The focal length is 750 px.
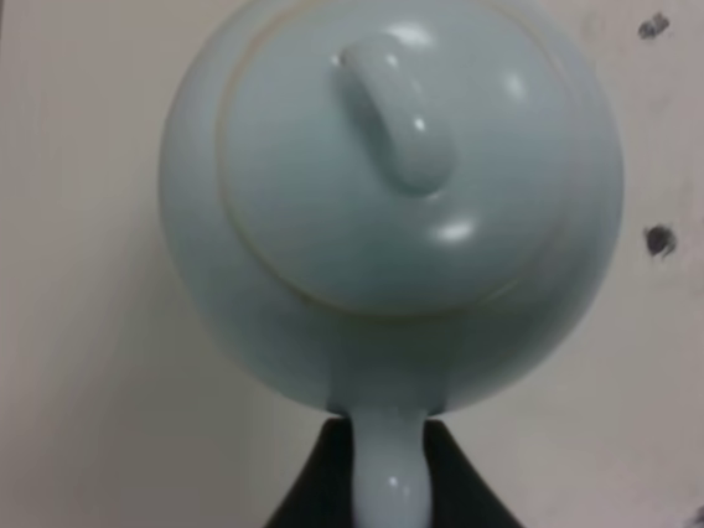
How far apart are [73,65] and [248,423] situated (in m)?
0.181

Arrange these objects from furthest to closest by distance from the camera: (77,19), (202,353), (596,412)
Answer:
(77,19) → (202,353) → (596,412)

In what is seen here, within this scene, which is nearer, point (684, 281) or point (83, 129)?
point (684, 281)

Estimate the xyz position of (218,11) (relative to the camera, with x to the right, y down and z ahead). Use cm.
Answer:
(-5.7, -10.8, 32.5)

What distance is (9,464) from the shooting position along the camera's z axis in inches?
12.08

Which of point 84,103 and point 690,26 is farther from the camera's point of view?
point 84,103

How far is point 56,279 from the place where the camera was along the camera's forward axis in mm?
319

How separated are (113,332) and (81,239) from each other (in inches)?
1.74

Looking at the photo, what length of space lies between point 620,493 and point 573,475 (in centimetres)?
1.5

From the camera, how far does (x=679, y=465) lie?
237mm

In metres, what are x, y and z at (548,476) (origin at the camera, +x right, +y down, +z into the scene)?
(0.064, 0.069, 0.247)

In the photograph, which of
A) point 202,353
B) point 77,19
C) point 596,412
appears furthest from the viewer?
point 77,19

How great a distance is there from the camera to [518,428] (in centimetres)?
25.3

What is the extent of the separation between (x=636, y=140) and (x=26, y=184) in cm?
25.1

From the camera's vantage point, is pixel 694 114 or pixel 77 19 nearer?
pixel 694 114

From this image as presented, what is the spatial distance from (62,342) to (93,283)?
27mm

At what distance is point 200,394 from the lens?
28.9cm

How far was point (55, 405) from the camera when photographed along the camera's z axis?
306 millimetres

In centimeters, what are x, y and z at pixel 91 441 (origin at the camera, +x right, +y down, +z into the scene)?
(-10.2, 6.9, 29.8)

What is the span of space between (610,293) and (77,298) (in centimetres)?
20.9

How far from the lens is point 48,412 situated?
1.006 ft

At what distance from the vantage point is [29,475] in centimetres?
30.3

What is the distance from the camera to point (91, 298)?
0.312 meters
